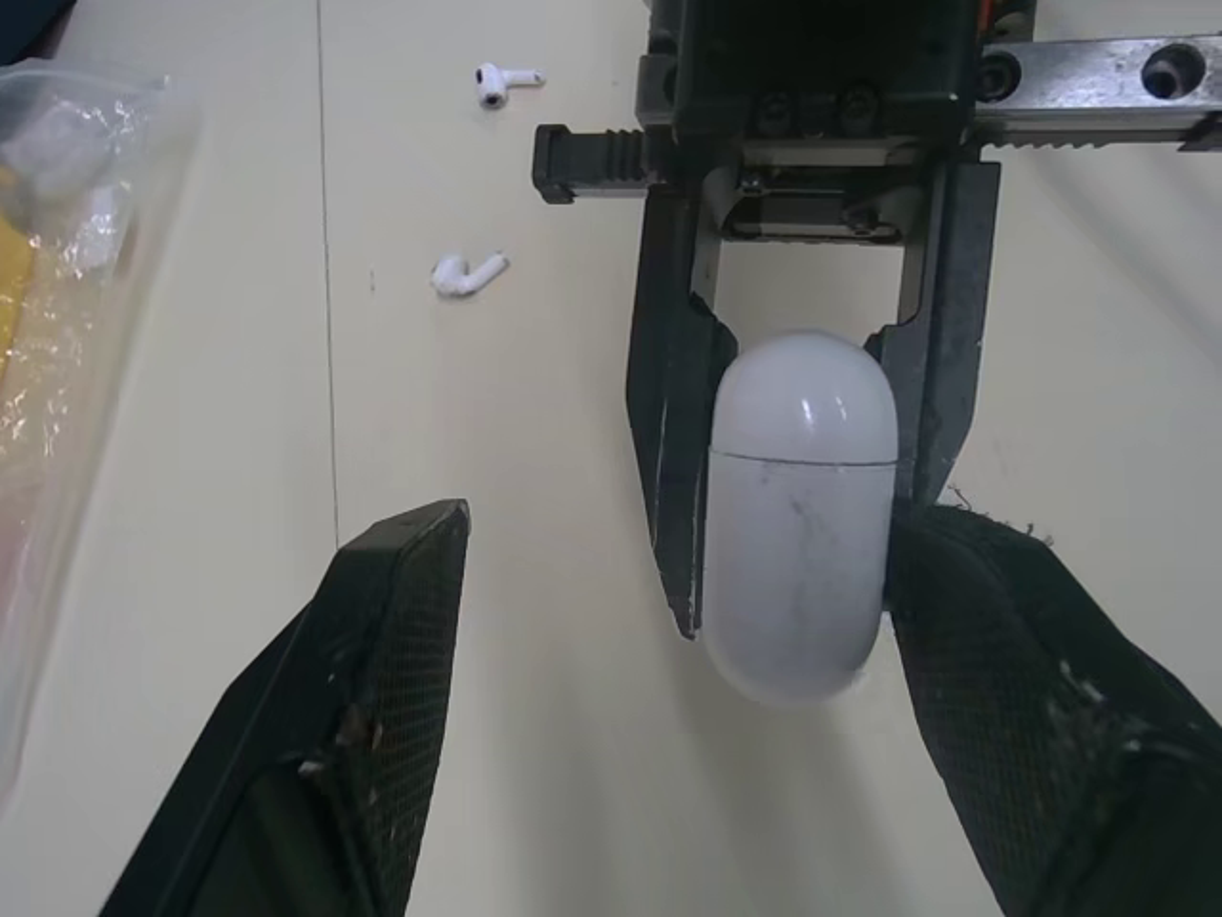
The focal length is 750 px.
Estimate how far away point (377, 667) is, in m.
0.065
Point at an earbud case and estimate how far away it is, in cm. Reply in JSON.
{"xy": [802, 533], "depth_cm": 8.7}
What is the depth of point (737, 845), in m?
0.201
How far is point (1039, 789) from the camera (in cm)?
6.4
